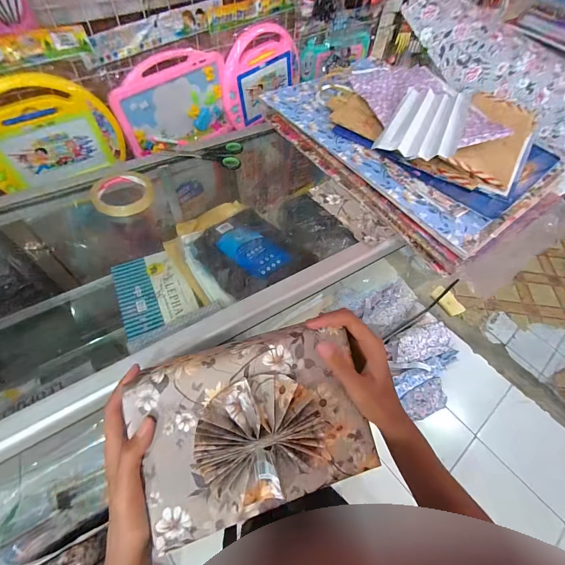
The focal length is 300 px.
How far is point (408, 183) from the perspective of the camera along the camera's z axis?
505 mm

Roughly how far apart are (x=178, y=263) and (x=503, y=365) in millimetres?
1680

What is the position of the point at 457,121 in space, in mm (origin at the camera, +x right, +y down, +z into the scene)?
(305, -282, 524)

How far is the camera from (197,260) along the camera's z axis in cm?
61.3

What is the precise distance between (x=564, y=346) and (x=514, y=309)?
27.8 cm

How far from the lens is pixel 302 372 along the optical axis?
0.29 metres

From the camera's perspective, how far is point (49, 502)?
0.58 metres

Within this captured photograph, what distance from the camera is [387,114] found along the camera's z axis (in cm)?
56.6

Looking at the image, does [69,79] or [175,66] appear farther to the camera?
[175,66]

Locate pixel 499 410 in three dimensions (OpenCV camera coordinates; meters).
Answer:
(1.015, 0.598, 1.404)

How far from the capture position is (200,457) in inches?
9.54

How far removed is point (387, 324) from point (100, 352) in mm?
1159

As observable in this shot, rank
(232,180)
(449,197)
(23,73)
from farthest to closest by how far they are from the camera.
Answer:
(232,180)
(23,73)
(449,197)

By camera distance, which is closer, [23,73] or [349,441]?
[349,441]

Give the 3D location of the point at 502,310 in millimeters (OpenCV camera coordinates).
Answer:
(1203, 155, 1640)

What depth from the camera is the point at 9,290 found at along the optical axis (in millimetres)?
850

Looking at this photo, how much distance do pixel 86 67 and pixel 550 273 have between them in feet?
7.73

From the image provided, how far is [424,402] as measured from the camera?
1.28 m

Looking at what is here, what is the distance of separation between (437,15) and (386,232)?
50.3cm

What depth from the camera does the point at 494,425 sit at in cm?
140.4

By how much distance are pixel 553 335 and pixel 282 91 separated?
186.5 centimetres

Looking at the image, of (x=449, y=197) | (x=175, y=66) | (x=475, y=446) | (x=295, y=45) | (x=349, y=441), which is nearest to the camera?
(x=349, y=441)
